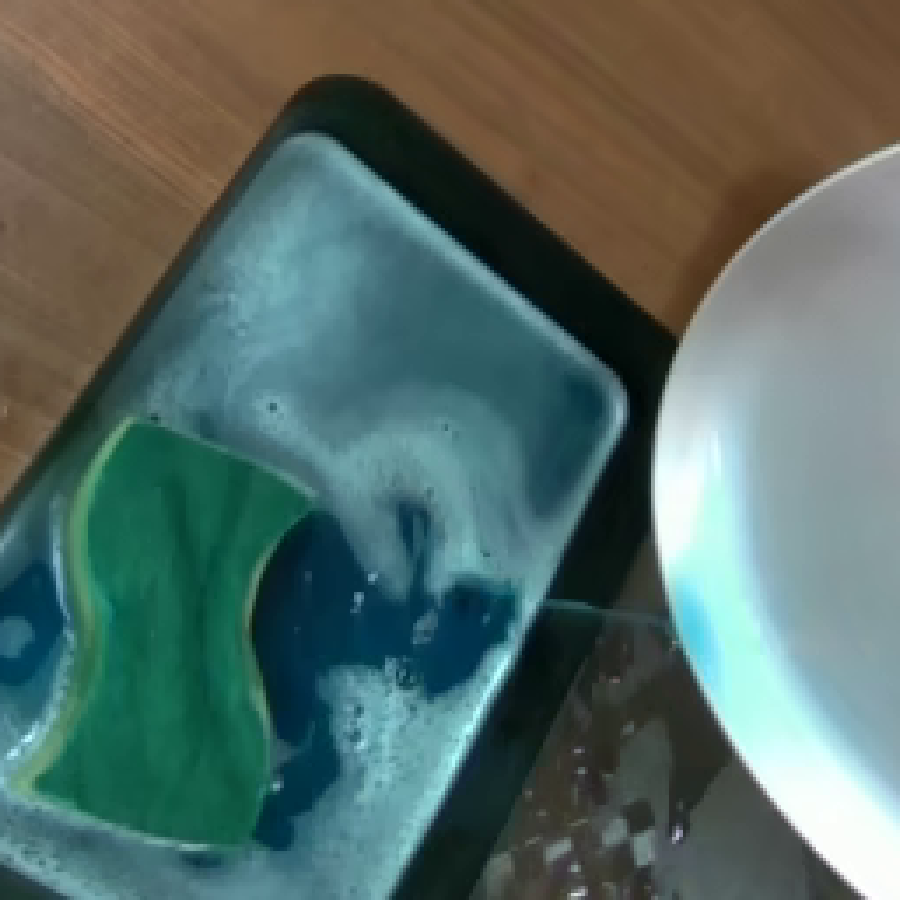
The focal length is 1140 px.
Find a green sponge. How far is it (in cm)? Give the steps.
Position in the image: (162, 635)
Edges: (134, 832), (204, 442)
Size in pixels = √((204 - 134)² + (832 - 442)²) = 396 px
Physical size ≈ 12.0 cm
Depth = focal length · physical size / size in pixels = 1140 · 12.0 / 396 = 34.5 cm
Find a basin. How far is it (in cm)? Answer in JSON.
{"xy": [355, 215], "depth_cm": 40.7}
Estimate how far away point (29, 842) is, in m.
0.330
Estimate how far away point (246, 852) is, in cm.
35.6
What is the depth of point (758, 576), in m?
0.251
